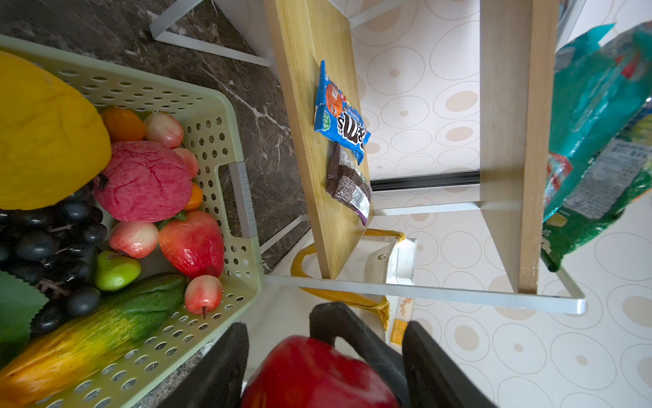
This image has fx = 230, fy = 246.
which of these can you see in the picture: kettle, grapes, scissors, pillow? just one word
grapes
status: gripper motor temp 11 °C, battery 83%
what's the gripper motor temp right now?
the gripper motor temp is 11 °C.
Looking at this photo, is the light-green perforated plastic basket at 211,116 farther from the camera than point 555,147?
Yes
How far into the scene is point 543,30, counting from the camera? [millimeters] Number only.
126
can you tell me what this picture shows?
a sideways view of a basket of fruit on a dark marbled floor next to a wooden shelf with snack packets on it, with the gripper and a shiny red object at the bottom edge.
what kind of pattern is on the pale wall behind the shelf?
rows of ovals, some with tan centers
From this vantage point, how far off is the point at 194,243? [millimeters] Number only.
228
Can you estimate how far the point at 194,243 is from the light-green perforated plastic basket at 211,116? [millimeters] Number only.
125
